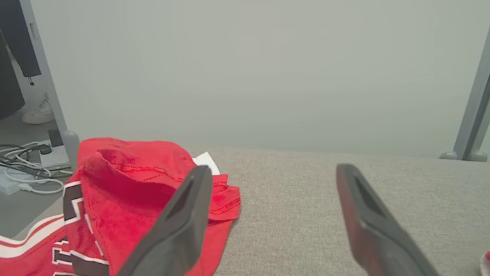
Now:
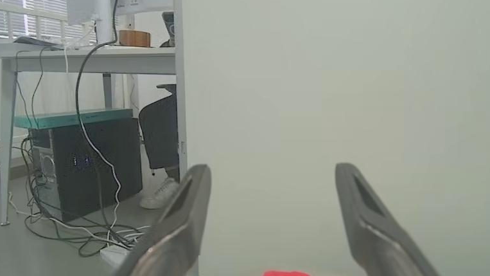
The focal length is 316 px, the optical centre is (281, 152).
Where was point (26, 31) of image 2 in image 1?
out of view
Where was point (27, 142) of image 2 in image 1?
out of view
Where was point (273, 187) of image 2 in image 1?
[154, 68]
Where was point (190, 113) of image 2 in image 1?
out of view
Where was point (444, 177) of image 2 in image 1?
[334, 39]
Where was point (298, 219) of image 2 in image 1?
[188, 103]
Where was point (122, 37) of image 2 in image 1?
out of view
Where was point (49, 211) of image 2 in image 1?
out of view
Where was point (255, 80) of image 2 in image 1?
out of view
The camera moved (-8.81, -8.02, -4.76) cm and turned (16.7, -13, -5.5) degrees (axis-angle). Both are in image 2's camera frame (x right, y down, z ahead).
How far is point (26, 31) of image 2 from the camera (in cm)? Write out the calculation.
In image 1: out of view, so can't triangulate
Depth ≈ 222.8 cm
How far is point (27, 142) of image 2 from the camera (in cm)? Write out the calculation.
In image 1: out of view, so can't triangulate
Depth ≈ 152.2 cm
